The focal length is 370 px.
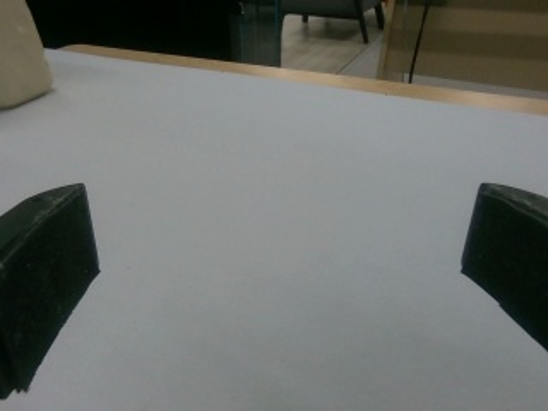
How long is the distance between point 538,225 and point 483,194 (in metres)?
0.014

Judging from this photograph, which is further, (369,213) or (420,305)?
(369,213)

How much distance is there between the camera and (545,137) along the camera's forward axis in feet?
1.031

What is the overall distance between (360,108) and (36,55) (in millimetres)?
350

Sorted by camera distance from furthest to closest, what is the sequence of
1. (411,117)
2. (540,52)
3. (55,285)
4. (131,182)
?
1. (540,52)
2. (411,117)
3. (131,182)
4. (55,285)

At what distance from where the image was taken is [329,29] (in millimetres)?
3604

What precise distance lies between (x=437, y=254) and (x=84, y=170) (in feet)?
0.845

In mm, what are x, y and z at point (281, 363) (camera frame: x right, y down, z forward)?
(3, 68, 160)

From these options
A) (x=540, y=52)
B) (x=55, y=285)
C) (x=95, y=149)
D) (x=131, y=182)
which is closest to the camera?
(x=55, y=285)

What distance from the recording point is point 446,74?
1452 millimetres

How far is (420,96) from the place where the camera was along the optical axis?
44.2 cm

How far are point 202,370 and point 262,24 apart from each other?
2012mm

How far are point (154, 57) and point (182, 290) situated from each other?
0.514 m

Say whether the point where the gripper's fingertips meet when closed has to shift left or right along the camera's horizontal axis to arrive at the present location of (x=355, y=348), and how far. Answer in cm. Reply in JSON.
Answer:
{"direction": "right", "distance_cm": 3.3}

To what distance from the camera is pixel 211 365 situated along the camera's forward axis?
16.0 cm

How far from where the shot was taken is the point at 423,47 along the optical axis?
1.425 meters

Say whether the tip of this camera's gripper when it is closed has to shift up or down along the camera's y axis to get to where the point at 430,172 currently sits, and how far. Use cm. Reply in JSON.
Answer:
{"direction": "up", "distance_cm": 3.1}

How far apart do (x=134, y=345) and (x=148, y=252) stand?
0.061m

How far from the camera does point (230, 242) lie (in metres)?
0.221

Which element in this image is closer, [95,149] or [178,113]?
[95,149]

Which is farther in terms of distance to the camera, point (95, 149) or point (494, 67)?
point (494, 67)

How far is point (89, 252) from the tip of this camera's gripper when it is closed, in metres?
0.054

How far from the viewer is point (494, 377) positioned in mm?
155

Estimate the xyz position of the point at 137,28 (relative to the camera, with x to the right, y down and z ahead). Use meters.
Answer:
(-0.479, -0.623, 1.276)

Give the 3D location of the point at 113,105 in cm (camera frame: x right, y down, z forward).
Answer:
(-17.2, -10.7, 38.9)

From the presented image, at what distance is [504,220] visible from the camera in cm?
8.2

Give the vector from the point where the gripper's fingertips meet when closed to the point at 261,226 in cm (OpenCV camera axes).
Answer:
(-1.1, 0.7, 11.9)
